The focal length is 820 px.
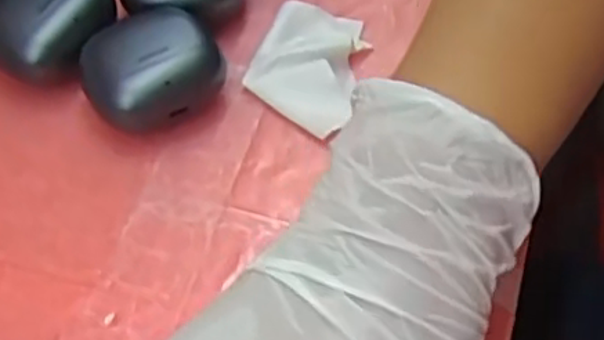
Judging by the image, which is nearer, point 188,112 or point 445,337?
point 445,337

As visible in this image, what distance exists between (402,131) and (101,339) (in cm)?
15.0

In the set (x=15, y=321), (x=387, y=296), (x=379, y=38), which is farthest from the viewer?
(x=379, y=38)

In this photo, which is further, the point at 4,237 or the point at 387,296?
the point at 4,237

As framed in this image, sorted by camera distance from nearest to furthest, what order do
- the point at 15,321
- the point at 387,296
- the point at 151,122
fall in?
1. the point at 387,296
2. the point at 15,321
3. the point at 151,122

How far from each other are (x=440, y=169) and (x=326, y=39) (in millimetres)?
174

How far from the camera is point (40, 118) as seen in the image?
0.36 metres

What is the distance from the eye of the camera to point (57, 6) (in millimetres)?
356

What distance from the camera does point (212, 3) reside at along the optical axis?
376 mm

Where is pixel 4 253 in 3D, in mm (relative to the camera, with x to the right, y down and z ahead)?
(-114, 32, 323)

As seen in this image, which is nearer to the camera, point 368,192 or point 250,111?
point 368,192

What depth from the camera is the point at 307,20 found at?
380 millimetres

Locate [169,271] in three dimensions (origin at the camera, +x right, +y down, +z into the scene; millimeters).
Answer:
(-50, 39, 317)

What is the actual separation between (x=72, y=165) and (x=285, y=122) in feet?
0.30

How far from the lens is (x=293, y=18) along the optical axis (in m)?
0.38

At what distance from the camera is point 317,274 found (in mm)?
208

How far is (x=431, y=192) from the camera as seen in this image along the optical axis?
0.21 m

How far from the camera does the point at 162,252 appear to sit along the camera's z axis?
321 mm

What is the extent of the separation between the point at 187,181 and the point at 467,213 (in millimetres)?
159

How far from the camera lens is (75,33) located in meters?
0.35

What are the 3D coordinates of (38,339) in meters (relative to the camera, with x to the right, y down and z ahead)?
(-0.096, 0.061, 0.304)

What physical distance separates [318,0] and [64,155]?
0.472 feet

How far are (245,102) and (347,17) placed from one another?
0.232 ft
